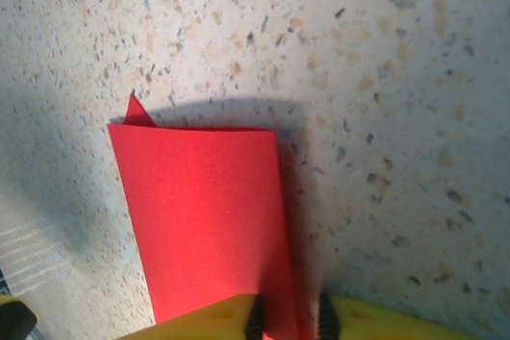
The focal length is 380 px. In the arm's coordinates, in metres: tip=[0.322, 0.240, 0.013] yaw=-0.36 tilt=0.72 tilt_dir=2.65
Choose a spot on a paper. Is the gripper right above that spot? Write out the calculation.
Paper: pixel (204, 217)
Spot straight below the gripper: (298, 307)
Gap right in the picture ≈ -0.036 m
Gap up in the picture ≈ 0.014 m
Picture right, in the arm's axes = (cos(yaw), sin(yaw)) = (cos(-0.36), sin(-0.36)) = (0.936, -0.352)
Picture up, in the arm's axes = (-sin(yaw), cos(yaw)) = (0.352, 0.936)
Move = gap right × picture right + gap up × picture up = -0.036 × (0.936, -0.352) + 0.014 × (0.352, 0.936) = (-0.029, 0.026) m
New position = tip + move = (0.322, 0.240) + (-0.029, 0.026) = (0.293, 0.266) m
Distance to move = √((-0.029)² + 0.026²) = 0.039 m
Lined up (within 0.02 m)? 0.039 ≥ 0.02, so no
